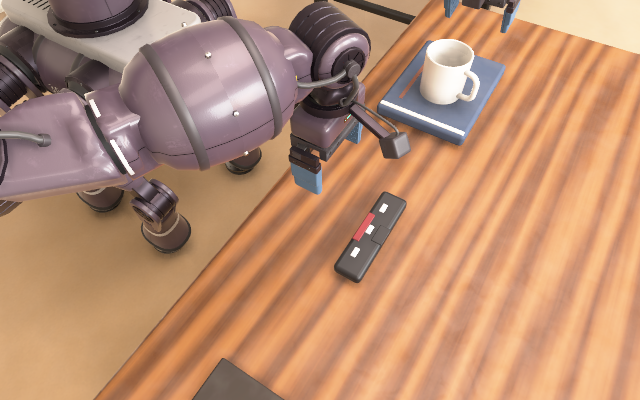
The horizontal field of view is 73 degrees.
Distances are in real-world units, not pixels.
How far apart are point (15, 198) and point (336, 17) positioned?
0.327 meters

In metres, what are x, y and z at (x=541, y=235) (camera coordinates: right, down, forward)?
(0.378, 0.061, 0.738)

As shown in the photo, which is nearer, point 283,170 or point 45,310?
point 45,310

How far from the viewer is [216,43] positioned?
0.360m

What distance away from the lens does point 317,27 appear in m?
0.417

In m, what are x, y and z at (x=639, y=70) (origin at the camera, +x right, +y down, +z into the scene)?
(0.720, -0.292, 0.975)

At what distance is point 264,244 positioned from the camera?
2.427ft

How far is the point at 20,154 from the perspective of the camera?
1.104 feet

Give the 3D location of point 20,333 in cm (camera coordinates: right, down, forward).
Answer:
(-76.8, 34.2, 110.9)

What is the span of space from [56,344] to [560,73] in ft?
4.513

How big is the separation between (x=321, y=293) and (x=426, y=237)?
0.676 feet

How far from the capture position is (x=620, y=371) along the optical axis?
61.0 centimetres

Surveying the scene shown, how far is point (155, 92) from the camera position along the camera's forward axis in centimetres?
34.6

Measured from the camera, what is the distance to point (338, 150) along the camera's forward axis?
0.858 meters

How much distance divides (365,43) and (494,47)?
0.740m

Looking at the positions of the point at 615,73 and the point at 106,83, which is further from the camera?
the point at 615,73

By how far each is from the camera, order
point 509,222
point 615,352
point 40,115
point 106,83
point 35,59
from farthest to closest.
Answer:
point 35,59 → point 106,83 → point 509,222 → point 615,352 → point 40,115

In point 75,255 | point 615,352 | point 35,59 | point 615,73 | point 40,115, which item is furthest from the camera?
point 75,255

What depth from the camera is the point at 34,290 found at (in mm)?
1176

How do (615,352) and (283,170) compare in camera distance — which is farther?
(283,170)

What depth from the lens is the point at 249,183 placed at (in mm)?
1369

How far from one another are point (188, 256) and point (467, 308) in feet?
2.689

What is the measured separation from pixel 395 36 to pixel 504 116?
3.361ft
